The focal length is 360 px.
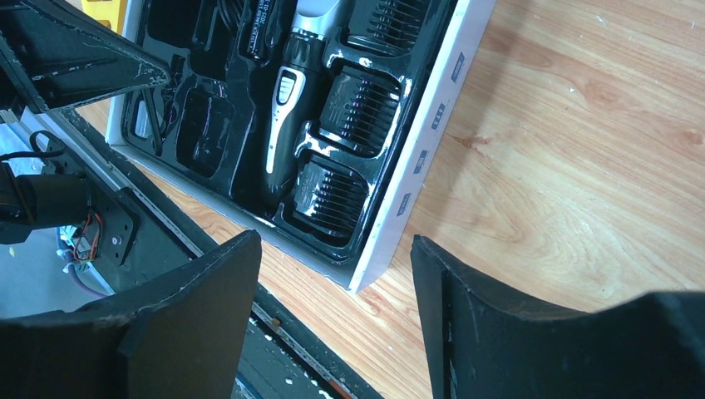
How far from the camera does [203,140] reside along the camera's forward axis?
283 mm

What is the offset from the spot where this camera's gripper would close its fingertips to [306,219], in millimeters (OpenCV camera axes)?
(-23, -3, 95)

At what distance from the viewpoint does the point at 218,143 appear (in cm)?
27.5

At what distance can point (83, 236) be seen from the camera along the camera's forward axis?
1.470ft

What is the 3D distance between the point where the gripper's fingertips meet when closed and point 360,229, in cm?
7.3

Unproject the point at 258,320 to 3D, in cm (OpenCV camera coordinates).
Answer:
(-8.7, 11.9, 34.3)

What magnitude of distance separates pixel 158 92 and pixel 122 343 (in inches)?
11.40

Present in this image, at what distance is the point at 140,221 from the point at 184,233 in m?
0.07

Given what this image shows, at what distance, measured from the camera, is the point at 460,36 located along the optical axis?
189 mm

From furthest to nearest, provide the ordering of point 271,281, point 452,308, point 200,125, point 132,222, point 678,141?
1. point 132,222
2. point 271,281
3. point 200,125
4. point 678,141
5. point 452,308

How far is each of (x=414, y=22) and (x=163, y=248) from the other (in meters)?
0.34

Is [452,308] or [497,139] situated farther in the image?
[497,139]

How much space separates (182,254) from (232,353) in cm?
29.8

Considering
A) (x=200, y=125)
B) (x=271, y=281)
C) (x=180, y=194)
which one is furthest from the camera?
(x=180, y=194)

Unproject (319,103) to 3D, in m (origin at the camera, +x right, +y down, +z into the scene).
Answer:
(-0.020, -0.063, 0.241)

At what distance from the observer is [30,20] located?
209mm

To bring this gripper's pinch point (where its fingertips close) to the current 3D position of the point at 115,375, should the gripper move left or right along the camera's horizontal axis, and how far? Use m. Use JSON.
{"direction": "left", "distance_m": 0.034}

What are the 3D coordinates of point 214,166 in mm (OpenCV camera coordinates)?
(-104, -24, 277)

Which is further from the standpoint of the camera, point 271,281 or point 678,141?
point 271,281

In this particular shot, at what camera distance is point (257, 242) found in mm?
146

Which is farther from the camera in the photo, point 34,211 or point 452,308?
point 34,211

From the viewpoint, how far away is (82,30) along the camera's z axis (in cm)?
22.2

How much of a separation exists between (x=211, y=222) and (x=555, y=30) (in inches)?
12.72

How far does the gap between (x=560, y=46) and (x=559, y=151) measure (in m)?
0.06

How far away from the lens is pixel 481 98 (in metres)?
0.23

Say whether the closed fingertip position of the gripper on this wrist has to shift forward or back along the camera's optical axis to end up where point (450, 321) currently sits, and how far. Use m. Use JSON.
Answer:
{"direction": "back", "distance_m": 0.057}

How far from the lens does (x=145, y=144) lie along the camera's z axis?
1.018ft
